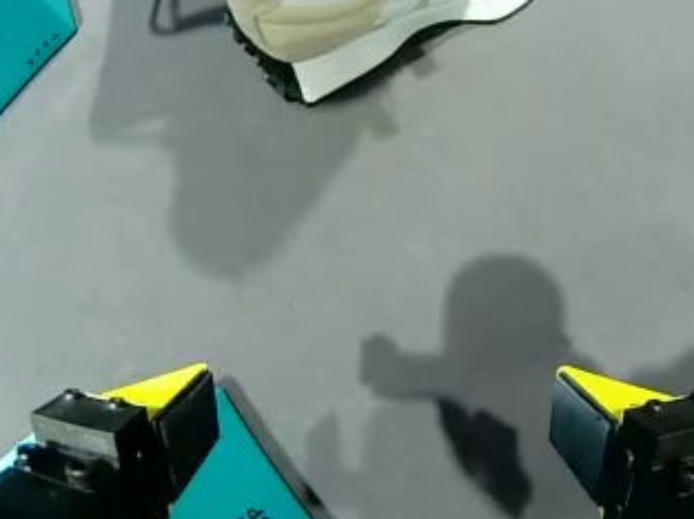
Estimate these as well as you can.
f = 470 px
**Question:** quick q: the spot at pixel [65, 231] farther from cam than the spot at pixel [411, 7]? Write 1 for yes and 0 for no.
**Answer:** 1

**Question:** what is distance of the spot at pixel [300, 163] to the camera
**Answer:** 32.1 centimeters

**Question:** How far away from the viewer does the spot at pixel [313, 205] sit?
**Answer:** 31.4 centimeters

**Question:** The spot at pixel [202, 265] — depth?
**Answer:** 32.6 centimeters

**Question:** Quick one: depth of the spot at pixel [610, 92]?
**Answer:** 27.7 centimeters

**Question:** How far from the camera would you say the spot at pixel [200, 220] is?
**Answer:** 33.3 centimeters

